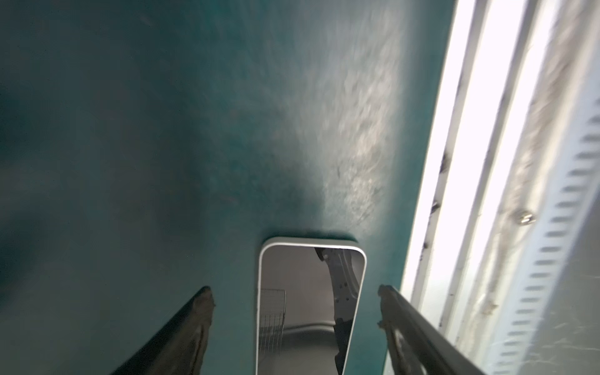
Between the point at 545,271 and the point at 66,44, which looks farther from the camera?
the point at 545,271

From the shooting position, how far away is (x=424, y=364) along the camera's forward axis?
6.6 cm

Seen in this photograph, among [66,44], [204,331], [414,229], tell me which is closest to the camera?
[204,331]

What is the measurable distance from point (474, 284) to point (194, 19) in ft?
0.832

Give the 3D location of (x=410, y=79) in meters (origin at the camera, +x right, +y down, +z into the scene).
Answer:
(0.066, -0.056, 0.122)

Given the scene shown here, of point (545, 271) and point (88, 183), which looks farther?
point (545, 271)

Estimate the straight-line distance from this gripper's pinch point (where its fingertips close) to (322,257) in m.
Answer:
0.051

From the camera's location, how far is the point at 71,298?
0.481ft

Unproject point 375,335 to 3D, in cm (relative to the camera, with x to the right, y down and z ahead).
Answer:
(6.6, 12.0, 17.5)

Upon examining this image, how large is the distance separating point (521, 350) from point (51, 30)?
0.396 meters

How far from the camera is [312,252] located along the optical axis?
14.1 cm

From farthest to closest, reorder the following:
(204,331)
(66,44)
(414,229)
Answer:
(414,229) > (66,44) > (204,331)

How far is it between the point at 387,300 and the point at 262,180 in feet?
0.291

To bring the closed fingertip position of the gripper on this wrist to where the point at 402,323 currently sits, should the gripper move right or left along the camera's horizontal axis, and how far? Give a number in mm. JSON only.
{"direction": "right", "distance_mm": 40}

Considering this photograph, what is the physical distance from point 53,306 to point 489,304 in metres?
0.328

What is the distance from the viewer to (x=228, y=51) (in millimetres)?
112

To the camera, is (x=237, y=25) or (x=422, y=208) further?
(x=422, y=208)

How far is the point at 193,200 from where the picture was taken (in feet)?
0.439

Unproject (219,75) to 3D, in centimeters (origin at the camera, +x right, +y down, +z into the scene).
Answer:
(-4.2, -5.4, 11.5)

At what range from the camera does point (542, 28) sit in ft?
0.386

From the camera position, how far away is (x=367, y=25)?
11.3 cm

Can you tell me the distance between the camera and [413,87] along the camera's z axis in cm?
12.4

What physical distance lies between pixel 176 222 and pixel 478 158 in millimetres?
201

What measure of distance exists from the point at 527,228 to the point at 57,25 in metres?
0.309

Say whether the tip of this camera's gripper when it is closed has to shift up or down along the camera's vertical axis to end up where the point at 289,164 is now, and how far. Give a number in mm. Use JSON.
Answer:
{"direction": "up", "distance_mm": 61}

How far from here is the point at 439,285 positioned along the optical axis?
0.166 metres

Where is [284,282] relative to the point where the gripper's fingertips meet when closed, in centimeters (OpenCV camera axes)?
(-0.8, 1.6, 5.6)
